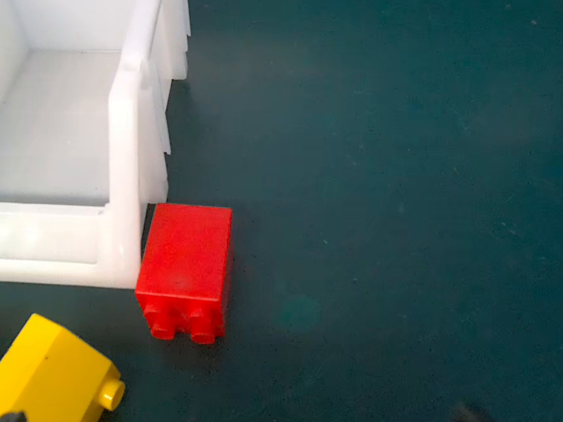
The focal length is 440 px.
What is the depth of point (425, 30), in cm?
31.0
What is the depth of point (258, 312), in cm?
18.9
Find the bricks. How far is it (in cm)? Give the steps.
Position in the image: (47, 386)
Edges: (2, 359), (100, 417)
Size in pixels = √((100 - 2)² + (417 - 359)²) = 114 px
Actual size ≈ 3.9 cm
Distance = focal length × actual size / size in pixels = 440 × 3.9 / 114 = 15.1 cm
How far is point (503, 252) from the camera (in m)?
0.203
